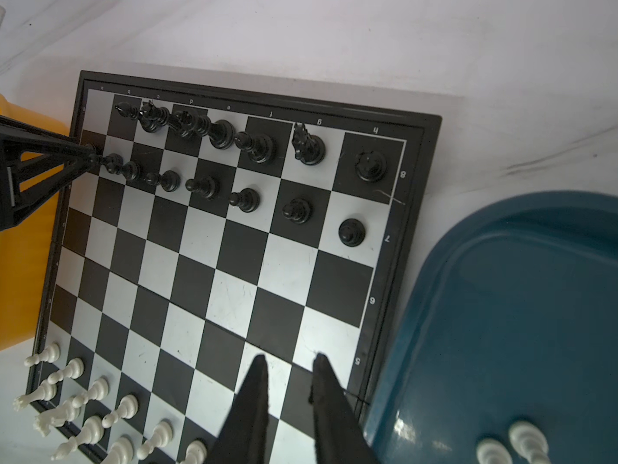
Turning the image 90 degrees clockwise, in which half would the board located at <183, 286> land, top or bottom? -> top
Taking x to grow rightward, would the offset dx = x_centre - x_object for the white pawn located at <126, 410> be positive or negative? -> positive
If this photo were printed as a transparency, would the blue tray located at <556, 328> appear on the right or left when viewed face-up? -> right
